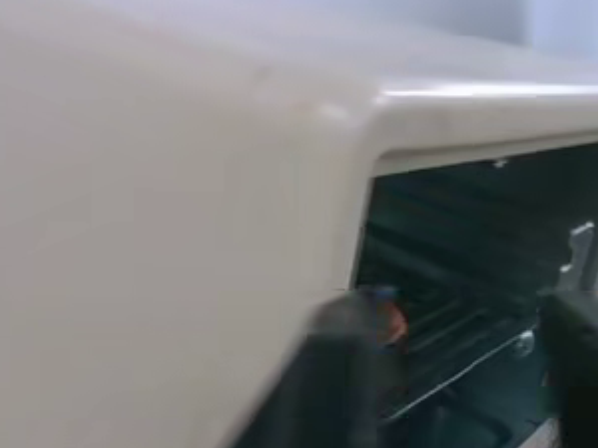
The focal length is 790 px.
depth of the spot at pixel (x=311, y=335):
8.5cm
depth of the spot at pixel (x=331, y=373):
7.6cm
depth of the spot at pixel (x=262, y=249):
12.6cm
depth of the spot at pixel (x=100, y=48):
14.3cm
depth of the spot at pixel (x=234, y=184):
12.8cm
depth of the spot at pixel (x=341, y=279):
12.4cm
